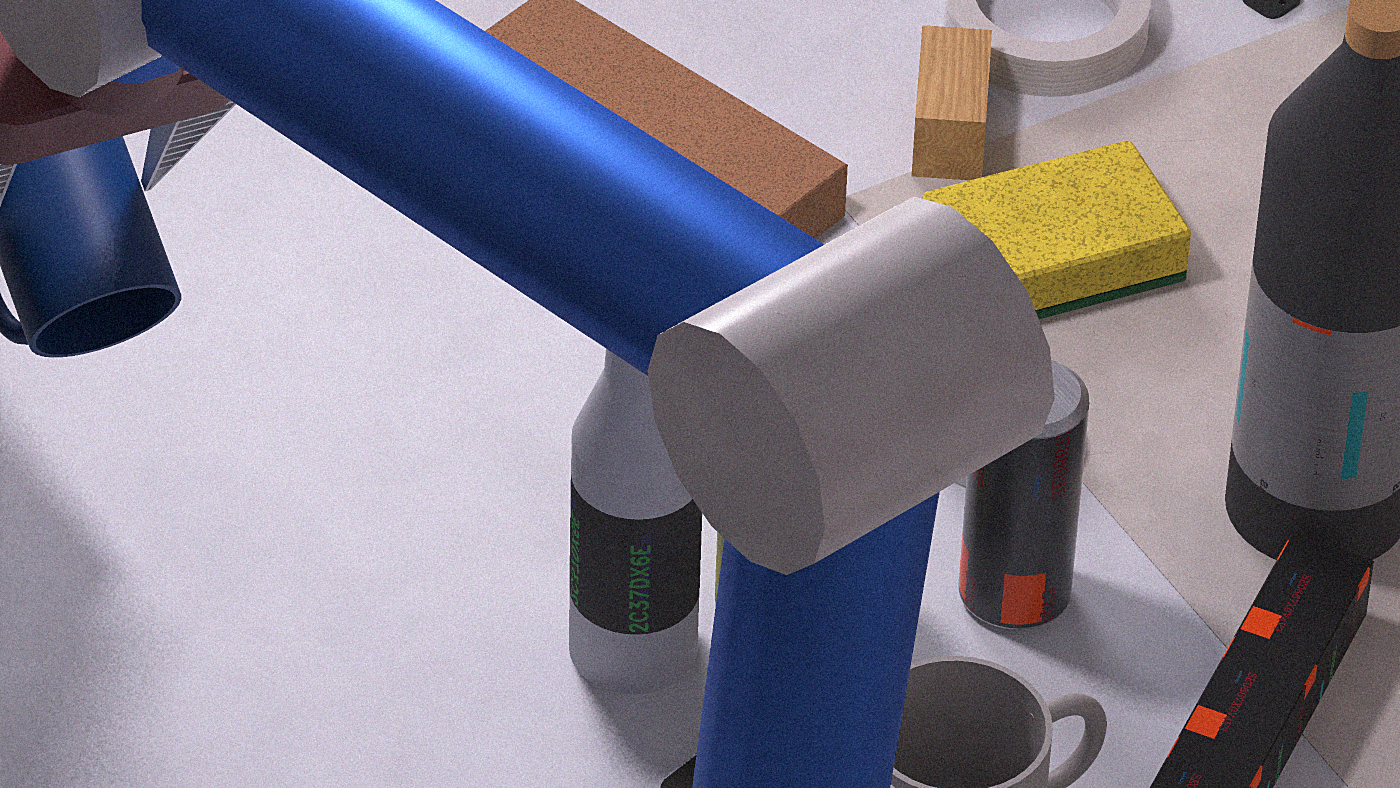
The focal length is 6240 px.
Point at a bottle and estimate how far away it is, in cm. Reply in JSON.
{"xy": [630, 543], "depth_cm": 281.1}
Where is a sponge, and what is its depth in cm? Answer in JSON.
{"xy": [1079, 226], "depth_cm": 306.5}
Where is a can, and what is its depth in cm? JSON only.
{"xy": [1027, 519], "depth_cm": 285.9}
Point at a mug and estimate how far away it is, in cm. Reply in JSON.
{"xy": [987, 729], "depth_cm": 281.0}
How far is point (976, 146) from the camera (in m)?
3.12
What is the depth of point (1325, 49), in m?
3.21
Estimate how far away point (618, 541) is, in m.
2.81
